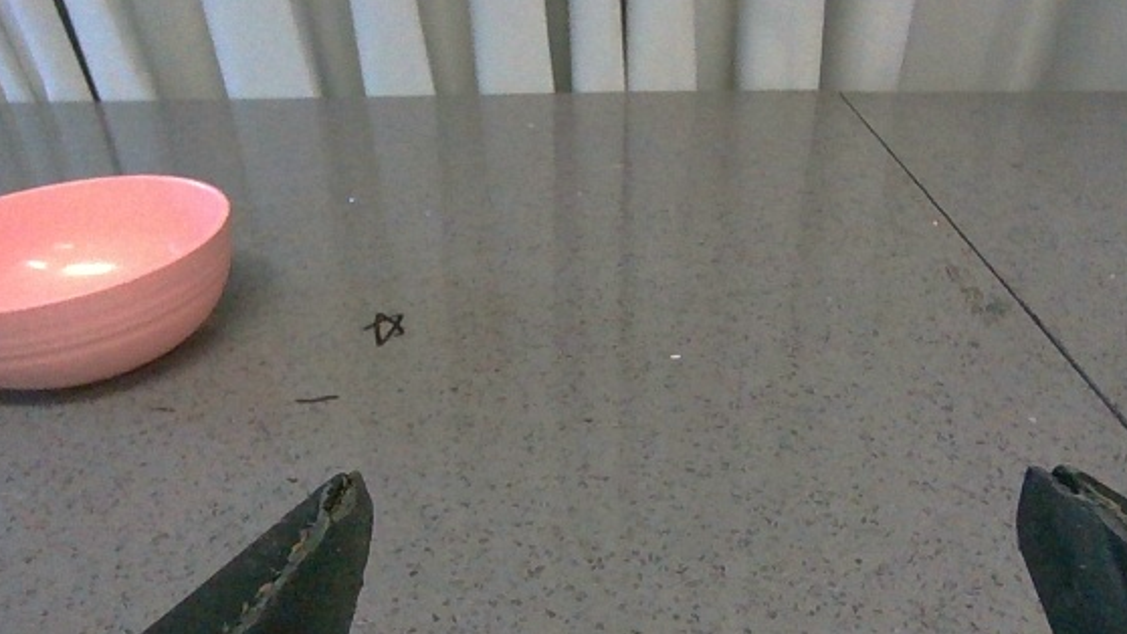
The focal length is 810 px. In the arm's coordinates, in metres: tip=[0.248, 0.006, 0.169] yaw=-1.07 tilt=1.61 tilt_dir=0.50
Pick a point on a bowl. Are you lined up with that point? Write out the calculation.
Bowl: at (89, 299)
Going straight down, the gripper lands: below the picture
Gap right in the picture ≈ -0.199 m
Gap up in the picture ≈ 0.182 m
Picture right, in the arm's axes = (cos(yaw), sin(yaw)) = (cos(-1.07), sin(-1.07)) = (0.480, -0.877)
Picture up, in the arm's axes = (-sin(yaw), cos(yaw)) = (0.877, 0.480)
Move = gap right × picture right + gap up × picture up = -0.199 × (0.480, -0.877) + 0.182 × (0.877, 0.480) = (0.064, 0.262) m
New position = tip + move = (0.248, 0.006) + (0.064, 0.262) = (0.312, 0.268) m
Length of the move = √(0.064² + 0.262²) = 0.270 m
Lined up (within 0.02 m)? 0.270 ≥ 0.02, so no
